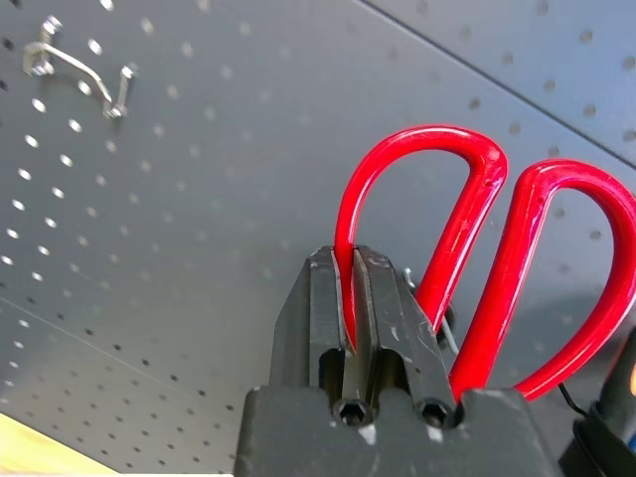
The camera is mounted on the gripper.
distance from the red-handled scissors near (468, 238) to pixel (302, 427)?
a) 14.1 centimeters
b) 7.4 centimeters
b)
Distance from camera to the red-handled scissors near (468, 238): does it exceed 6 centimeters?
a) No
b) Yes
b)
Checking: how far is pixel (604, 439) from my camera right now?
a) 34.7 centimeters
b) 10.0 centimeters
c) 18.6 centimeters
c)
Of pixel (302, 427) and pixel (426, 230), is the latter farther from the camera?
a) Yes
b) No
a)
